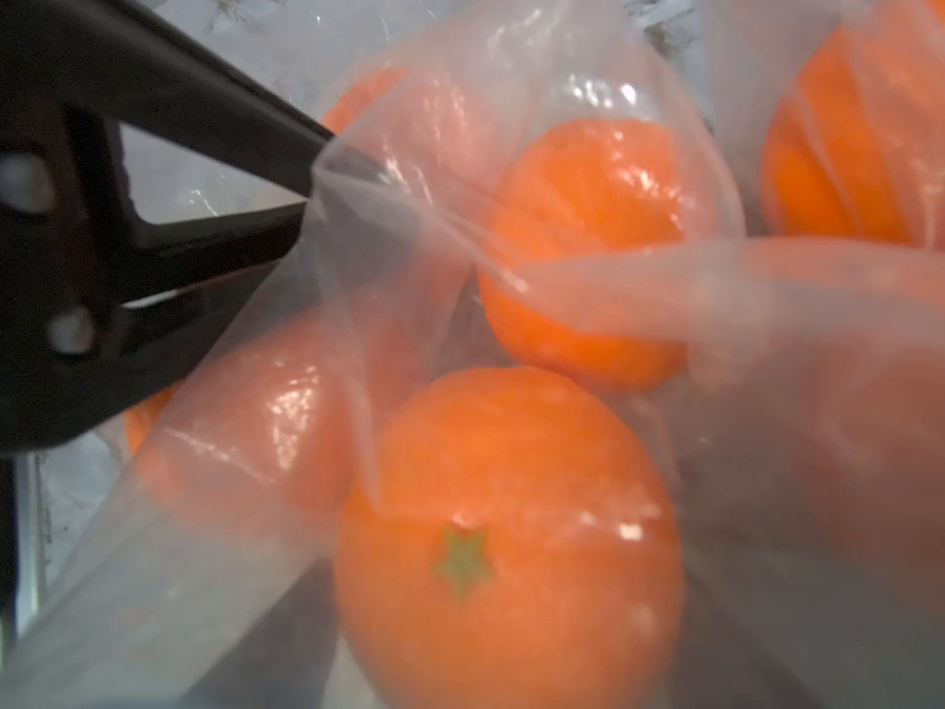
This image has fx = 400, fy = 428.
the orange seen at (586, 198) along-axis offset from fingertips: 0.023m
jaw alignment to the orange seen at (586, 198): Right 0.017m, up 0.078m
